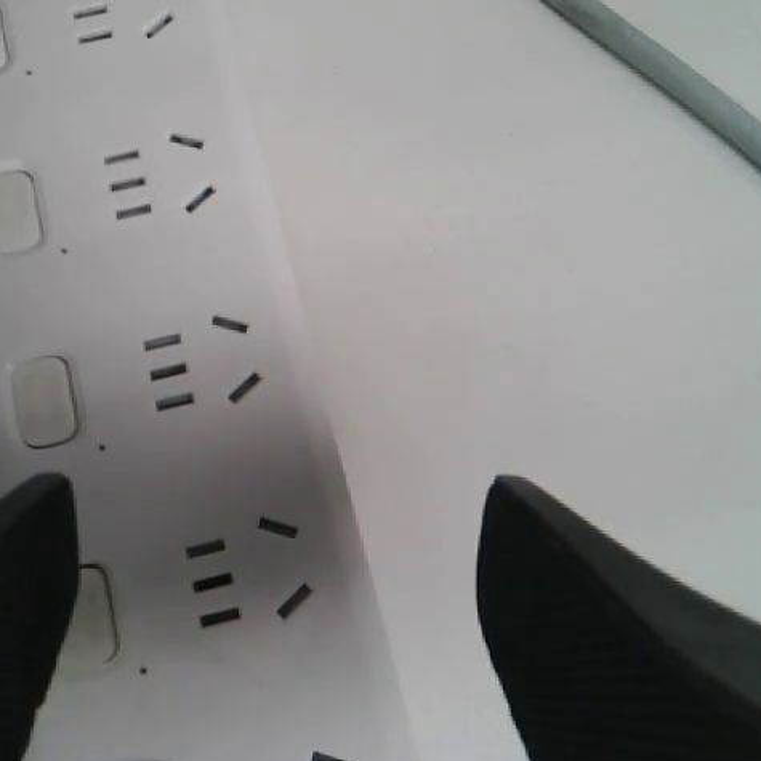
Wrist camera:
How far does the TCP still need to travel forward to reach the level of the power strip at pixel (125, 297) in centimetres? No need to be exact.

6

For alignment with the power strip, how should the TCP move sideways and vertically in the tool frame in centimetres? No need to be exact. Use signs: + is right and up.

(-3, +3)

